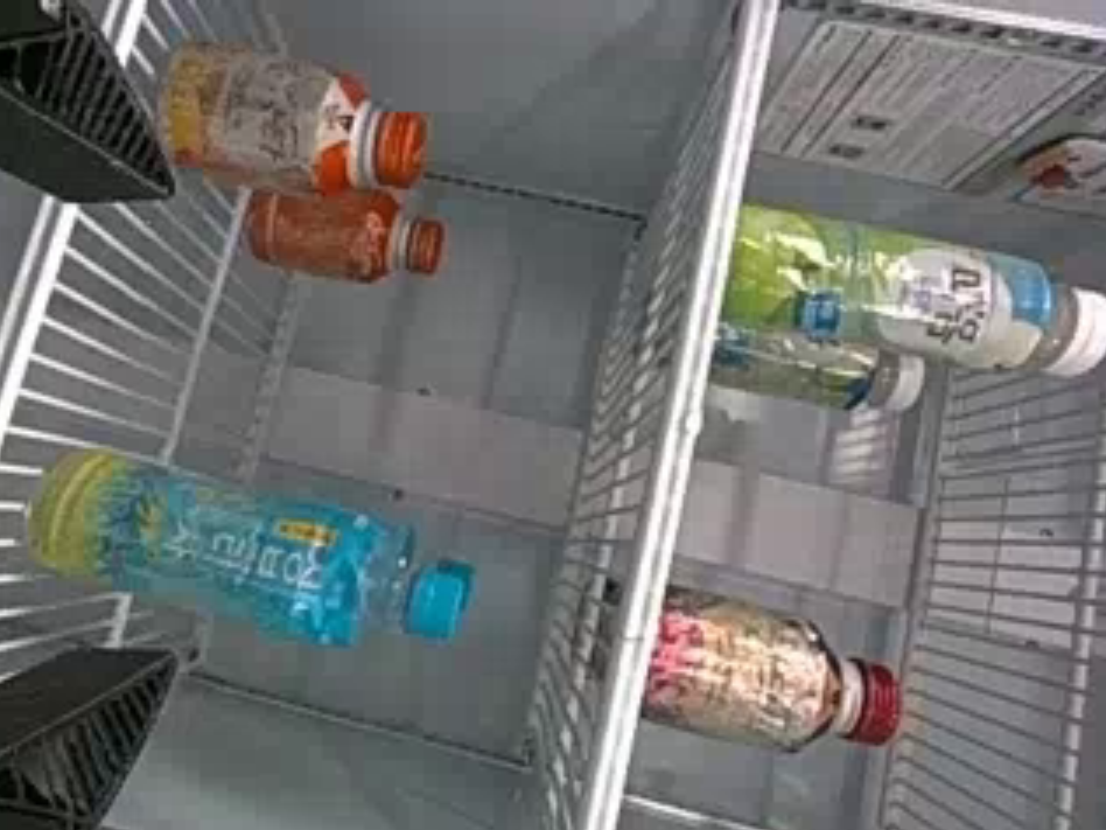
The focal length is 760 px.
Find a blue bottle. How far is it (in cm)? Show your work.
Position in the image: (299, 569)
Opposite edges: (34, 507), (463, 608)
Span in the image = sqrt((463 - 34)^2 + (608 - 507)^2) = 441 px
True span: about 20.6 cm
Distance from the camera = focal length * true span / span in the image = 760 * 20.6 / 441 = 35.5 cm
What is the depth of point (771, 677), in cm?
33.8
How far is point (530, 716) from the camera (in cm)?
62.4
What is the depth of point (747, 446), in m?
0.654
